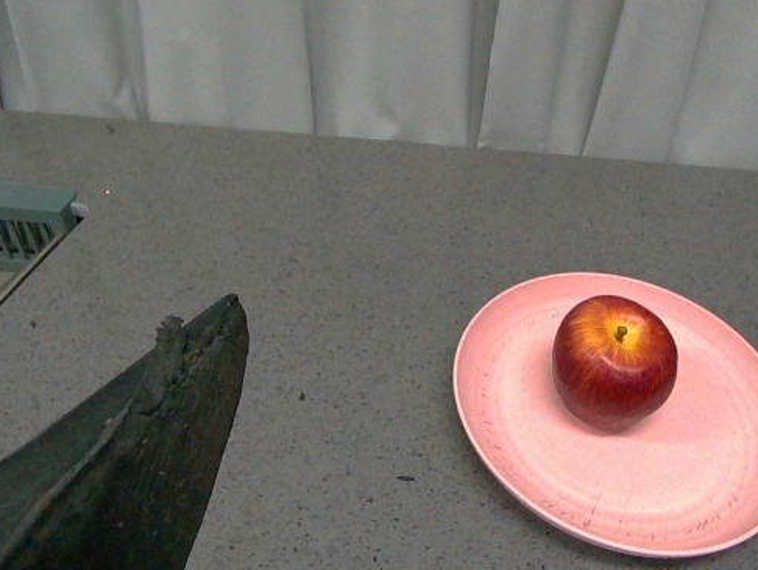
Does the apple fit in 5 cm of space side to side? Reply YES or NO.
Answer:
NO
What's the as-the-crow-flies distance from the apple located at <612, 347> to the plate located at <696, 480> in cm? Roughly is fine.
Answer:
approx. 10 cm
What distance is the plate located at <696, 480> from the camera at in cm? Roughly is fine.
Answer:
approx. 39 cm
